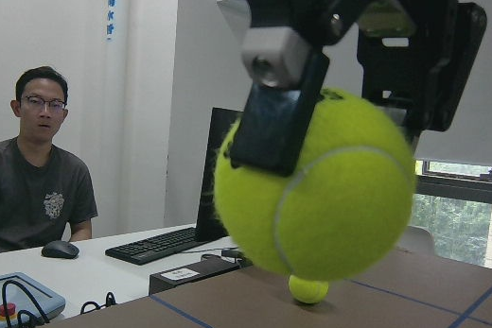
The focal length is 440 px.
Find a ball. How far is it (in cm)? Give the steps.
Position in the image: (322, 222)
Edges: (224, 226), (412, 153)
Span in pixels = √((412 − 224)² + (226 − 153)²) = 202 px
True span ≈ 7.3 cm
Distance = focal length × true span / span in pixels = 440 × 7.3 / 202 = 15.9 cm
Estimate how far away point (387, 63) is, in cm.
19.5
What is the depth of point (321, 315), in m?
0.744
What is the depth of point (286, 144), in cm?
13.5
